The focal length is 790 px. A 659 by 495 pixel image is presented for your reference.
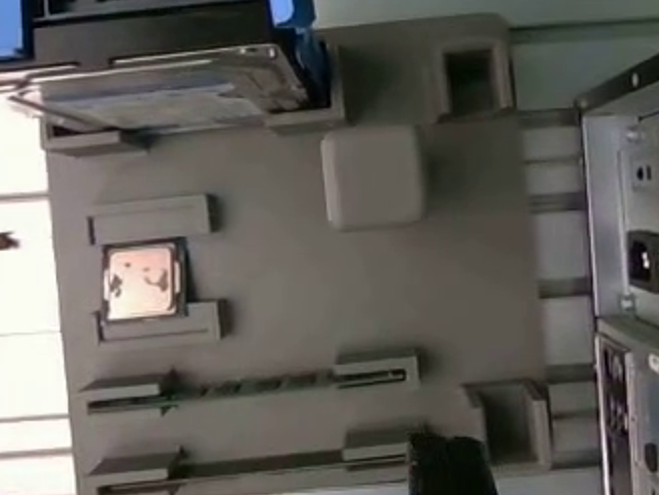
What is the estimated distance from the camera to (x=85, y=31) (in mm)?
217

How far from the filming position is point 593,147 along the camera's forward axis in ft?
1.15

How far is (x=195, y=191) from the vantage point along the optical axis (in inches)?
14.42

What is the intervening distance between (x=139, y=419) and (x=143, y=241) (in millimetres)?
80

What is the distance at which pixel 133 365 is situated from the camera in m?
0.37

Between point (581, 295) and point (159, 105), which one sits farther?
point (581, 295)

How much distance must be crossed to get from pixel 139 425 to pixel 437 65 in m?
0.21

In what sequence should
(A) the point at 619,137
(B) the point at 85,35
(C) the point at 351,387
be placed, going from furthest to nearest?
(C) the point at 351,387 > (A) the point at 619,137 > (B) the point at 85,35

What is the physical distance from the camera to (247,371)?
37.1cm

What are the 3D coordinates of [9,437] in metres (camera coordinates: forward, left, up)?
(0.387, 0.148, -0.087)

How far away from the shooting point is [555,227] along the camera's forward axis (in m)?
0.36

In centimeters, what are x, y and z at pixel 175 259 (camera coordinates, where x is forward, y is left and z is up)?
(36.3, 6.9, -0.5)

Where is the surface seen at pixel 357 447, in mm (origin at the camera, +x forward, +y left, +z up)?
(349, -13, -85)

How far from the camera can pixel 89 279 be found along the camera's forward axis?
1.218ft

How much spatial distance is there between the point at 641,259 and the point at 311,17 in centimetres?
18.8

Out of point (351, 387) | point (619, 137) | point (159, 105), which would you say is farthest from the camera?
point (351, 387)

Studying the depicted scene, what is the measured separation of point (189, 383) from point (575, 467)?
0.18 metres

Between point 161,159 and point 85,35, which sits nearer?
point 85,35

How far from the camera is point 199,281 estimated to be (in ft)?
1.21

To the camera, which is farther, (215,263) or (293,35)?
(215,263)

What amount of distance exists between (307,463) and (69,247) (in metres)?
0.15

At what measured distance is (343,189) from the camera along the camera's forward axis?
0.22m

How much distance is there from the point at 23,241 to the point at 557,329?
9.93 inches
